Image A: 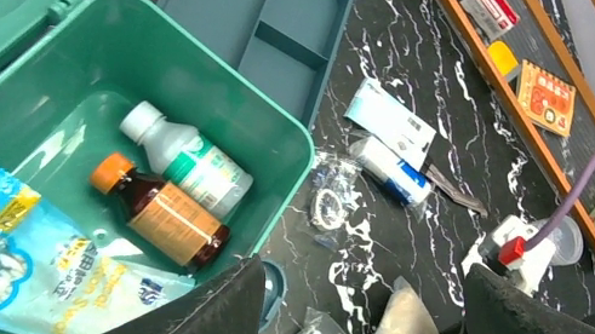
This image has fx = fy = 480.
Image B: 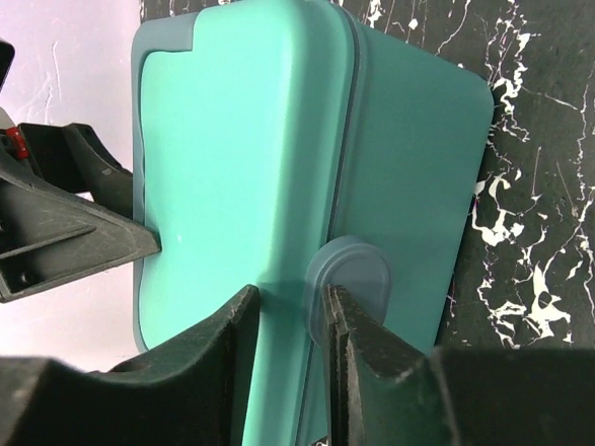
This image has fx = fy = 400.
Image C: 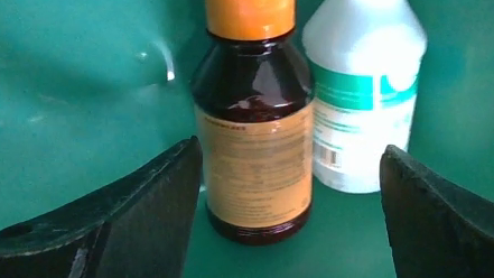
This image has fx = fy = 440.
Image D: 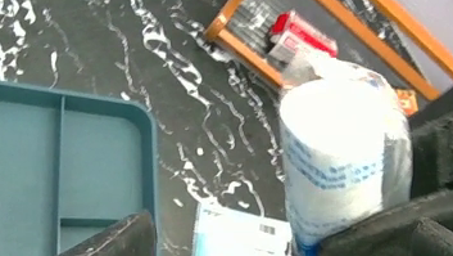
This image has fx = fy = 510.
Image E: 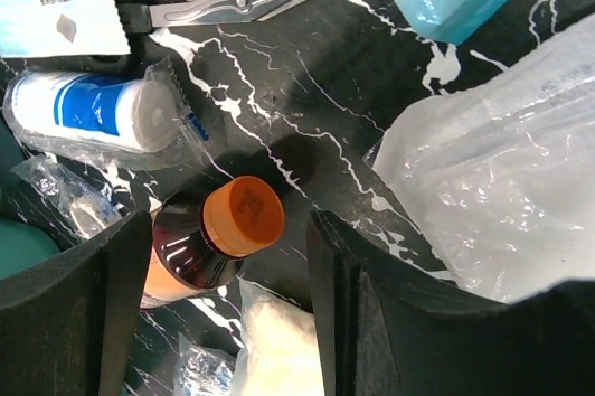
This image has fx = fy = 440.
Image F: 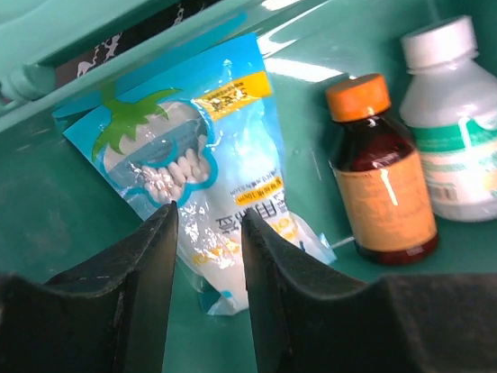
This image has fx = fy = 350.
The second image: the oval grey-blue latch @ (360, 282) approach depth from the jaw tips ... 0.008 m
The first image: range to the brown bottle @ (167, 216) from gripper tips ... 0.228 m
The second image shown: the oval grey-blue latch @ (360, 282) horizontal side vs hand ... right
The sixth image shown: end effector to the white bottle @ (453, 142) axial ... 0.039 m
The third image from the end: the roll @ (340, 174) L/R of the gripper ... right
